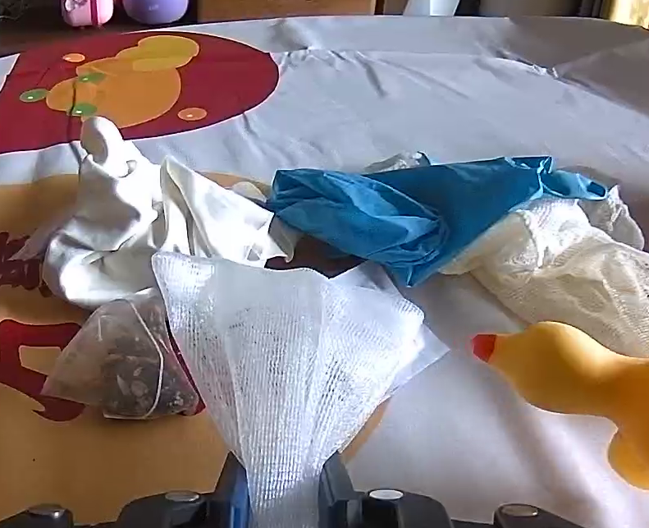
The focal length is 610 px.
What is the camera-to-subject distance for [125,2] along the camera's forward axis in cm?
150.5

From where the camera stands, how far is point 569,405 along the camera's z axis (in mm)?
183

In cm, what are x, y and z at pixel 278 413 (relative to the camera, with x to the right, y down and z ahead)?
(-1.0, 3.4, 13.8)

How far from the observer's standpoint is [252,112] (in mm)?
405

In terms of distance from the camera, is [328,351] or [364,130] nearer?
[328,351]

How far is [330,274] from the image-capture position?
26.2 cm

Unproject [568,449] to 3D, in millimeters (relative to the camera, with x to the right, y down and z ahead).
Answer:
(94, 68, 214)

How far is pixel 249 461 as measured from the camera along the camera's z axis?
0.423ft

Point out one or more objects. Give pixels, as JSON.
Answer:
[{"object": "white mesh cloth", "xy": [288, 365]}]

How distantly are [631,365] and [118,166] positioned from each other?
7.64 inches

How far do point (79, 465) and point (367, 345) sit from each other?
4.21 inches

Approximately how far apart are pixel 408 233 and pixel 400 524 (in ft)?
0.56

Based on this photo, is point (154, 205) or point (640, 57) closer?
point (154, 205)

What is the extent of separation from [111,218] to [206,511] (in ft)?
0.51

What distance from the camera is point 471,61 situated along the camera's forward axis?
1.728ft

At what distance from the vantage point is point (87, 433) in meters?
0.20

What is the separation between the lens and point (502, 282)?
0.27 metres

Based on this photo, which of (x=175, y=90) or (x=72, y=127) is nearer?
(x=72, y=127)
